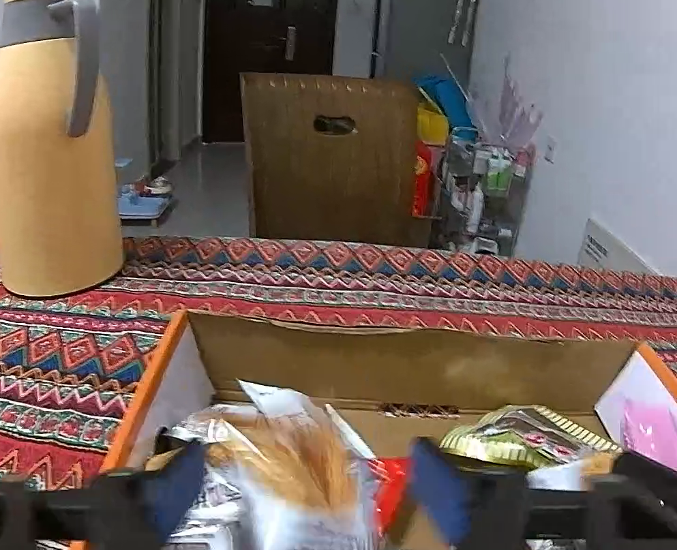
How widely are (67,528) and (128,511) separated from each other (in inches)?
0.69

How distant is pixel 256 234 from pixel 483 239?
1280 mm

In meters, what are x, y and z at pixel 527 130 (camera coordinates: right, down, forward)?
(0.785, -0.610, 1.965)

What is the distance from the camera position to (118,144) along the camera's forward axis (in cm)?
267.4

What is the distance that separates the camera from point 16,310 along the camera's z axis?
0.42 metres

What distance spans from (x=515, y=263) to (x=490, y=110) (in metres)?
2.06

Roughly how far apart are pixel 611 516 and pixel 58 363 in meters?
0.39

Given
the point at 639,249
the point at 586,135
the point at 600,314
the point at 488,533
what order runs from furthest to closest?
the point at 586,135 → the point at 639,249 → the point at 600,314 → the point at 488,533

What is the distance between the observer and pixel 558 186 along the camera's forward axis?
5.526ft

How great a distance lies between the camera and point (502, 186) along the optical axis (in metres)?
1.87

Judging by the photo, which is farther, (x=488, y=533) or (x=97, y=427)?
(x=97, y=427)

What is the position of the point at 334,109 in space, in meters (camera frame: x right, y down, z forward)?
(-0.006, -0.358, 1.062)

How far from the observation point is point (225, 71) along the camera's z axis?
4343mm

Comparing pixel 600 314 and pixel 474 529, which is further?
pixel 600 314

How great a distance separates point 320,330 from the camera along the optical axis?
0.32m

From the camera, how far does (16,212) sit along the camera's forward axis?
405 mm

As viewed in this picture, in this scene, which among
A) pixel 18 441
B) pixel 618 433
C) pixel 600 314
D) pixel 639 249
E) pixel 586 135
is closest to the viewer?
pixel 18 441

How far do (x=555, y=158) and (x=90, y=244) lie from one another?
1684mm

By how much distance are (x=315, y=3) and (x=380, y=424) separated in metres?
4.58

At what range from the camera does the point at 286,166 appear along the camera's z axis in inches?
41.20

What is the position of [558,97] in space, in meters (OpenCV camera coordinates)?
(0.809, -0.663, 1.675)

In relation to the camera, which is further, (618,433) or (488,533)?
(618,433)

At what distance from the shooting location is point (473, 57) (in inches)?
105.34
